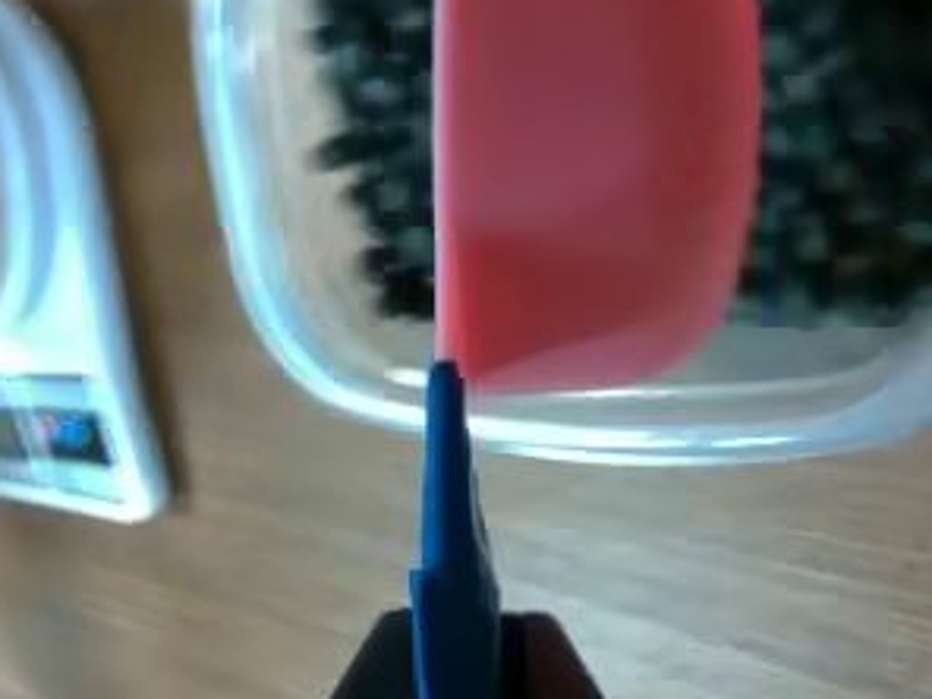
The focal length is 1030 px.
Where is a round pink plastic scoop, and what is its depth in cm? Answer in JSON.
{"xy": [599, 83], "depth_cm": 11.7}
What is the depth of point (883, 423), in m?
0.137
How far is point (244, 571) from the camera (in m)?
0.385
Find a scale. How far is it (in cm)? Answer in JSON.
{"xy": [39, 382], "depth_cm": 41.6}
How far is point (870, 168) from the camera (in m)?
0.161
